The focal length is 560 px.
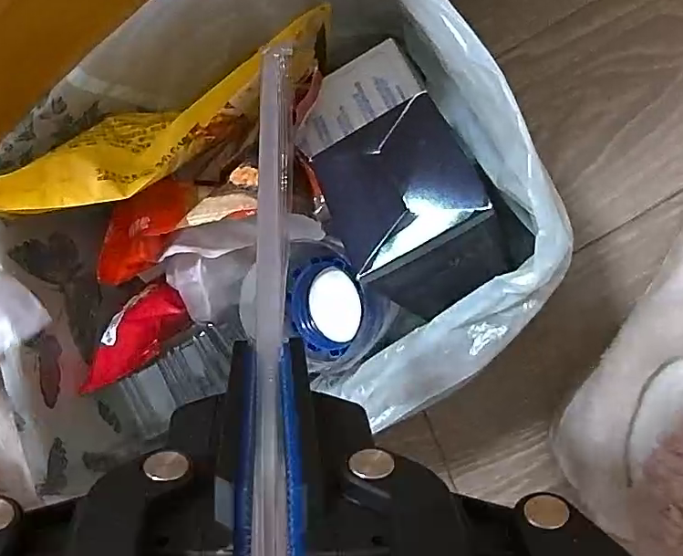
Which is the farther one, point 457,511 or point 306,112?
point 306,112

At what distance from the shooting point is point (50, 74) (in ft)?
0.819

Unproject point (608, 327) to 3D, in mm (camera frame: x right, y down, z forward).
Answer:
(173, 35, 334)

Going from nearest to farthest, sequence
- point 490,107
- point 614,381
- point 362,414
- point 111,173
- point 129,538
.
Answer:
point 129,538 → point 362,414 → point 490,107 → point 111,173 → point 614,381

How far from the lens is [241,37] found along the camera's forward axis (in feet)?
0.913

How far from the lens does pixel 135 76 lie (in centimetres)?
27.3

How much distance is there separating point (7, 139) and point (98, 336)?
13.0 centimetres

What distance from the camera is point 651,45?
0.326 metres

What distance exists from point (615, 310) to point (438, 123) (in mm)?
185

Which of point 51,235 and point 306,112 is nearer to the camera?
point 306,112

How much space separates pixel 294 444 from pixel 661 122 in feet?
1.137

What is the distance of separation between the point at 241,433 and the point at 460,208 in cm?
16.1

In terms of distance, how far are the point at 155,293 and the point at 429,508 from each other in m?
0.248

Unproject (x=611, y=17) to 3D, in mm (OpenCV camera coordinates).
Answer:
(198, -175, 334)

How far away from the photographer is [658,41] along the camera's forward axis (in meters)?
0.324

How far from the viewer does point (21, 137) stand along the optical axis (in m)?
0.262

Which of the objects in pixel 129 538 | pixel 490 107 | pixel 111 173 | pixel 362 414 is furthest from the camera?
pixel 111 173

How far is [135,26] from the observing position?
238 mm

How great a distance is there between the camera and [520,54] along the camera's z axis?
13.78 inches

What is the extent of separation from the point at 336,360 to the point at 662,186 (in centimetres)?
23.6

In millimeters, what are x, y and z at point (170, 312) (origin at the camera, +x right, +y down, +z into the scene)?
(-90, 19, 288)

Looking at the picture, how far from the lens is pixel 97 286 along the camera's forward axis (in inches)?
13.06

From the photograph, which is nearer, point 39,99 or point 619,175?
point 39,99
